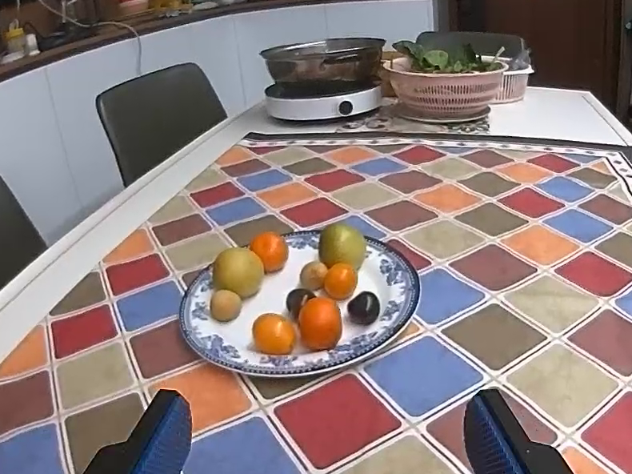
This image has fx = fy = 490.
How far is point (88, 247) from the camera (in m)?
0.595
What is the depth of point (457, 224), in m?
0.550
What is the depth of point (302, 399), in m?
0.349
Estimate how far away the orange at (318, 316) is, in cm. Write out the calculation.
Actual size ≈ 4.0 cm
Edge pixels: (317, 297), (322, 349)
Size in the image = √((322 − 317)² + (349 − 297)²) = 52 px
Depth = focal length × actual size / size in the image = 490 × 4.0 / 52 = 37.7 cm
